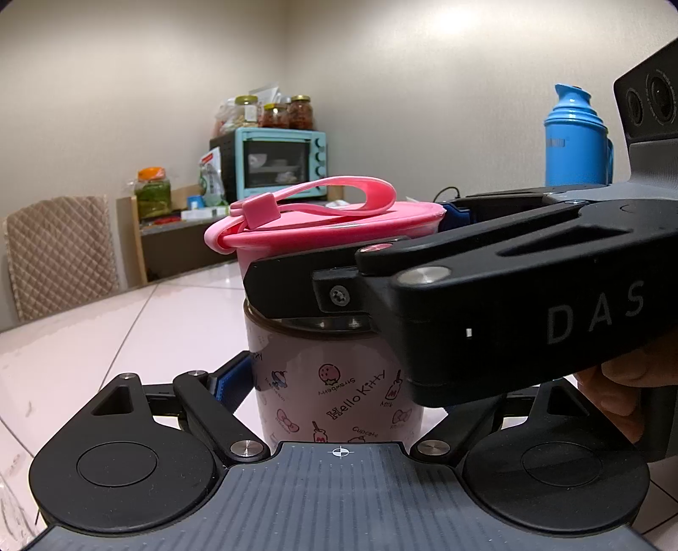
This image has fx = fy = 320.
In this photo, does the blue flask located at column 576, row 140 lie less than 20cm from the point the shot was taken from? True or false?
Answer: False.
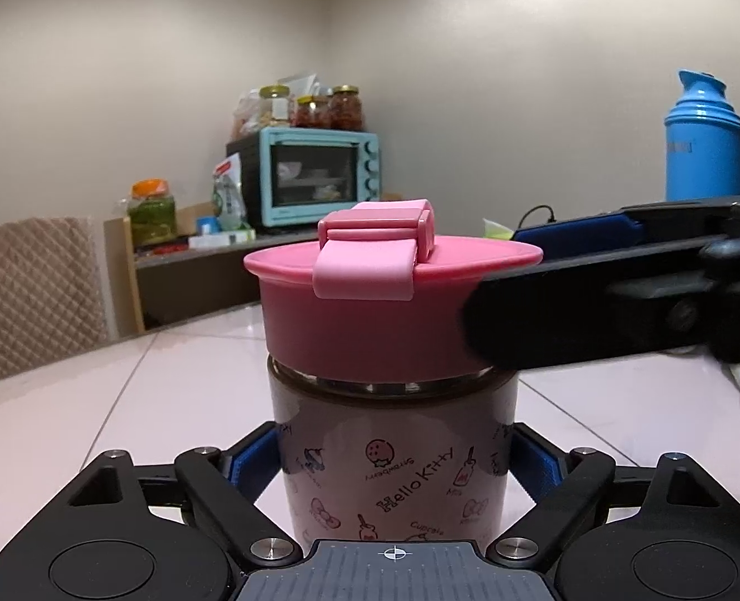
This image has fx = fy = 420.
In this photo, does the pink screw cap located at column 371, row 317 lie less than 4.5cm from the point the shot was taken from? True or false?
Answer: False.
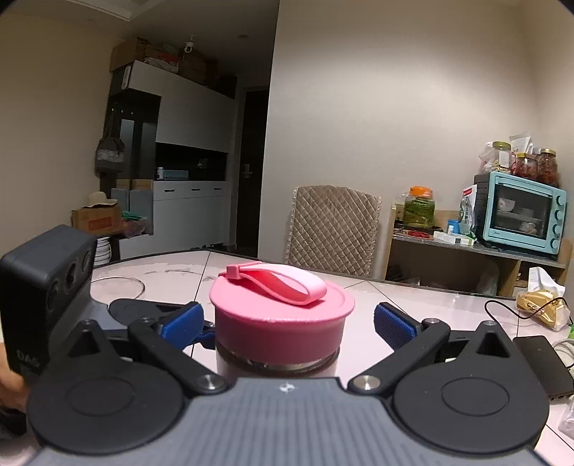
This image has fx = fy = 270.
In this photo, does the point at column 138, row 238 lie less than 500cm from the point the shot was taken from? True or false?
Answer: True.
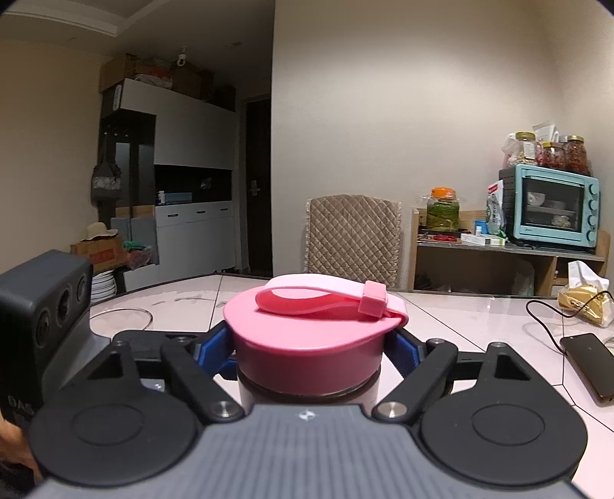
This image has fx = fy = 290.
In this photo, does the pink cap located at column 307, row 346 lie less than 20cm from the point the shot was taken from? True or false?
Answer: True.
